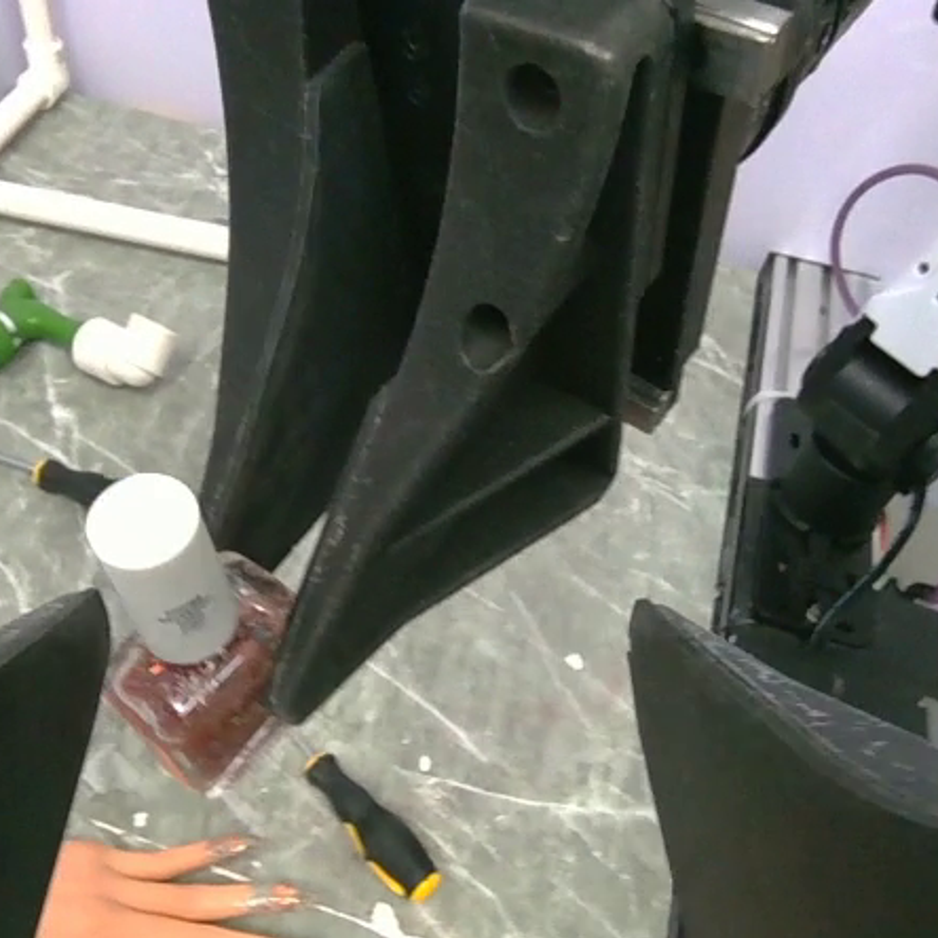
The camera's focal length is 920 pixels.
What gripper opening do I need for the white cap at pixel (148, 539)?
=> Approx. 0.6 inches
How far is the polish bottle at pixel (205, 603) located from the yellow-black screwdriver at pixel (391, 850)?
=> Approx. 12.5 inches
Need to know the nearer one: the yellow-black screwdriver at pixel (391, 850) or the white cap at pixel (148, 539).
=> The white cap
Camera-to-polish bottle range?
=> Approx. 5.3 inches
